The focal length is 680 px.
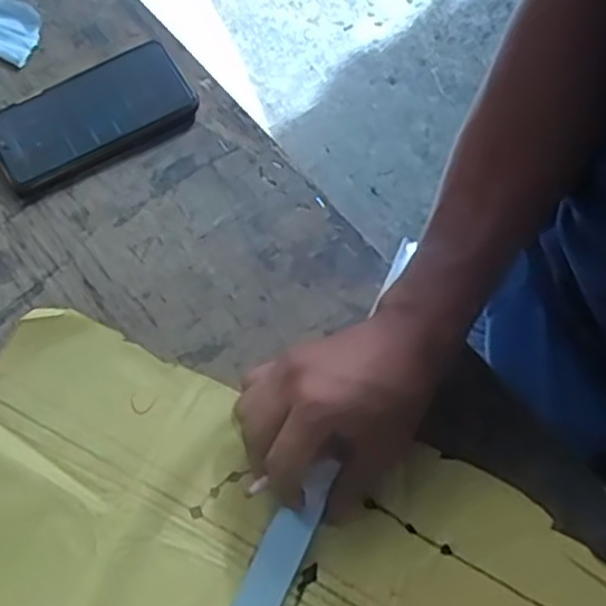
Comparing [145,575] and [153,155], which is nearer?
[145,575]

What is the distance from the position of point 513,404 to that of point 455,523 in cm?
9.3

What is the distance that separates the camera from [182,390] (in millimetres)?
476

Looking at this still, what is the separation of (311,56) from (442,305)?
1.364 meters

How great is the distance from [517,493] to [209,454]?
0.661 ft

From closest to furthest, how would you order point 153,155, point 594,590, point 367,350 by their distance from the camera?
point 367,350 → point 594,590 → point 153,155

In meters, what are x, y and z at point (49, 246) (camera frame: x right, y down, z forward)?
(-0.195, -0.044, 0.500)

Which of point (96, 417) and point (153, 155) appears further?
point (153, 155)

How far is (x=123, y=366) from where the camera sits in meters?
0.474

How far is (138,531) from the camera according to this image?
44.1 centimetres

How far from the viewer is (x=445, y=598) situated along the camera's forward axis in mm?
458

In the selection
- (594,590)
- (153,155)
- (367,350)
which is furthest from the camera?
(153,155)

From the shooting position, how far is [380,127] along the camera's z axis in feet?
5.290

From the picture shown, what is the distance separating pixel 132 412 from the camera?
0.465 m

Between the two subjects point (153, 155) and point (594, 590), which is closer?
point (594, 590)

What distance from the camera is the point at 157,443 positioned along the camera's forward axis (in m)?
0.460

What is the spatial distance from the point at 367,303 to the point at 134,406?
0.186 m

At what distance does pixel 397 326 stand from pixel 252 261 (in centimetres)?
13.4

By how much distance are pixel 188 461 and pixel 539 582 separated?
230 mm

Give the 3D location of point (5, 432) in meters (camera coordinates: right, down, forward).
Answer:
(-0.205, 0.089, 0.449)

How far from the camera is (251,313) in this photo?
0.503 metres

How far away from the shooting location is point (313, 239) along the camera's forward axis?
21.00 inches

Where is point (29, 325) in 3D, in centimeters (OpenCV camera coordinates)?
(-19.7, 1.6, 46.7)
